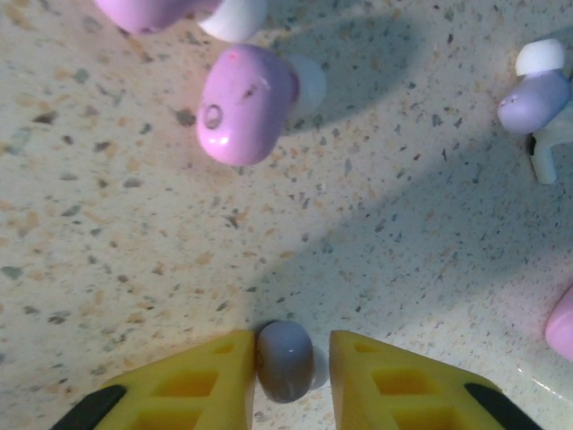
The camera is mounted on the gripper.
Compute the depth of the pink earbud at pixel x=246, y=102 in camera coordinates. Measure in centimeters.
5.8 centimeters

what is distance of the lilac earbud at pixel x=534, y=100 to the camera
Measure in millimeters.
100 millimeters

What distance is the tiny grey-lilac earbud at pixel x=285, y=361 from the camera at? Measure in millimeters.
83 millimeters

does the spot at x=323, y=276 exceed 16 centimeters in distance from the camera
nope

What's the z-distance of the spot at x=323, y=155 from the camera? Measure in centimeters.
8.6 centimeters

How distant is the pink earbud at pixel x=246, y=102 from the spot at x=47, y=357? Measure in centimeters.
6.4 centimeters

